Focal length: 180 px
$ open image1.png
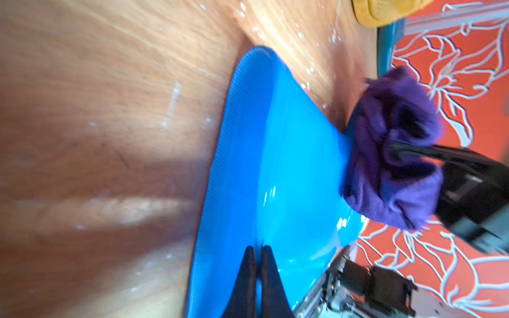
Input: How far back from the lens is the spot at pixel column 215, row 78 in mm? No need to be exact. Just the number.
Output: 100
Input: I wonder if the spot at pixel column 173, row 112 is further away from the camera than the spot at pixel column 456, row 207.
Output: no
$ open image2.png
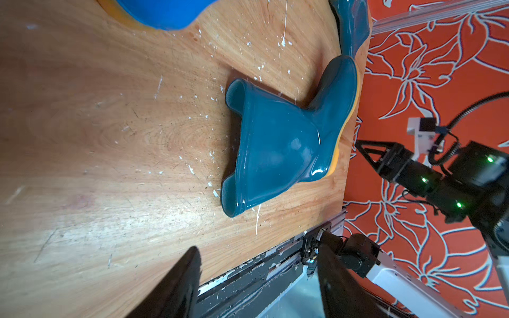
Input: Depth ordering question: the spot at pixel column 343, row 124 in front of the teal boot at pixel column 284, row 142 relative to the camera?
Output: no
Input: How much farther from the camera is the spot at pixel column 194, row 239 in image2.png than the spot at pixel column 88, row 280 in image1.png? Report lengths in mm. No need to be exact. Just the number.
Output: 142
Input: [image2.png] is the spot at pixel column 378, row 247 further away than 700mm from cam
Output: no
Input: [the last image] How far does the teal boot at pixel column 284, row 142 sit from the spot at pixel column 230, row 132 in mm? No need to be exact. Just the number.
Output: 78
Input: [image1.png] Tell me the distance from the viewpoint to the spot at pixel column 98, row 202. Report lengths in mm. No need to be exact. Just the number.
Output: 70
